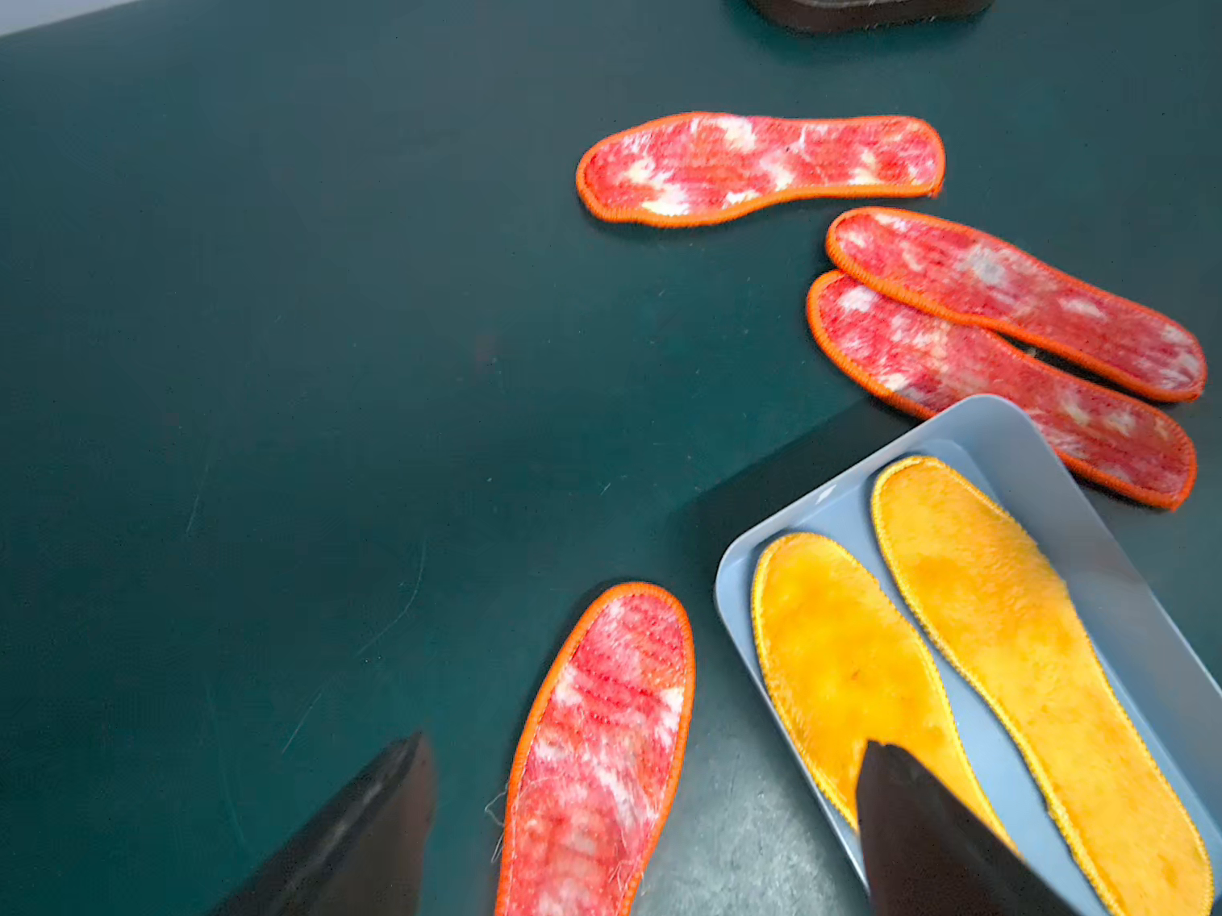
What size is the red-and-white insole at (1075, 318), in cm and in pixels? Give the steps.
True size ≈ 24.1 cm
Opposite edges: (832, 225), (1206, 369)
Size in pixels = √((1206 − 832)² + (369 − 225)²) = 401 px
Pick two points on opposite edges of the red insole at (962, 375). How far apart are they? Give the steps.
True size ≈ 23.8 cm
Opposite edges: (809, 316), (1195, 467)
Size in pixels = √((1195 − 809)² + (467 − 316)²) = 414 px
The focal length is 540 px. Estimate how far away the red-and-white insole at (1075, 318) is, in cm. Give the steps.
Distance from the camera = focal length × true size ÷ size in pixels = 540 × 24.1 ÷ 401 = 32.5 cm
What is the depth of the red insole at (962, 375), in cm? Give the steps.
Distance from the camera = focal length × true size ÷ size in pixels = 540 × 23.8 ÷ 414 = 31.0 cm
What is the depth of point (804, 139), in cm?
34.6
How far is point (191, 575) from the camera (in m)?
0.26
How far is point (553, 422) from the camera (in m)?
0.29
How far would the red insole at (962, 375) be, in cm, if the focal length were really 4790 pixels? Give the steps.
Distance from the camera = focal length × true size ÷ size in pixels = 4790 × 23.8 ÷ 414 = 275.4 cm
